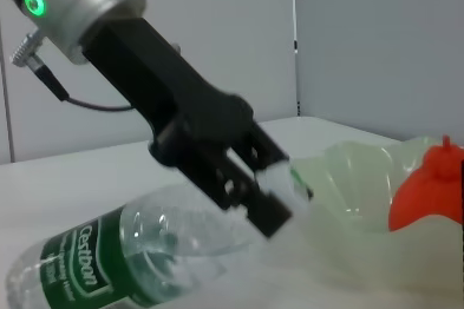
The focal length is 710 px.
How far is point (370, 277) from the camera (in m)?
0.473
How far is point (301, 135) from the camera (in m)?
0.927
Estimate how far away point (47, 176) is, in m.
0.795
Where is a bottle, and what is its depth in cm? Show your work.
Position in the image: (150, 251)
Opposite edges: (107, 213), (150, 305)
Apparent size = √((150 − 107)² + (305 − 213)²) = 102 px
Actual size ≈ 5.5 cm
Depth = focal length × actual size ÷ apparent size = 710 × 5.5 ÷ 102 = 38.3 cm
